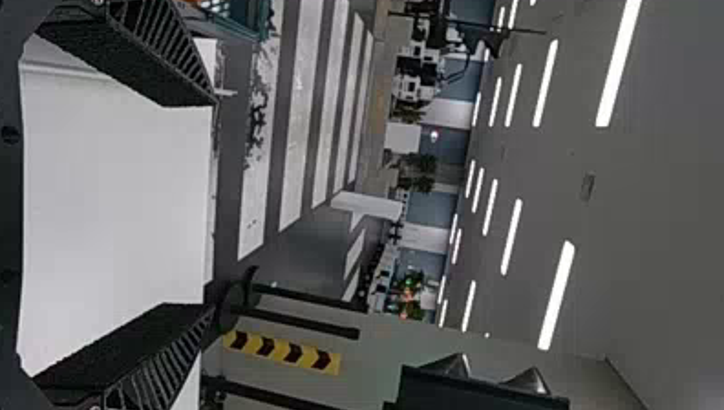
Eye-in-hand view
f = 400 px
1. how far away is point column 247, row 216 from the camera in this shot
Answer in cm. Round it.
269 cm, roughly.
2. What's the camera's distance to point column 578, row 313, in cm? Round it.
It's 358 cm away.
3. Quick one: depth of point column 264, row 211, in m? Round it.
Depth: 2.94 m.
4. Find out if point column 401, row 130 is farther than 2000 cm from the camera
No
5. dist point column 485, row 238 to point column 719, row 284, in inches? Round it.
roughly 251 in
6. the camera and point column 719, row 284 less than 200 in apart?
Yes
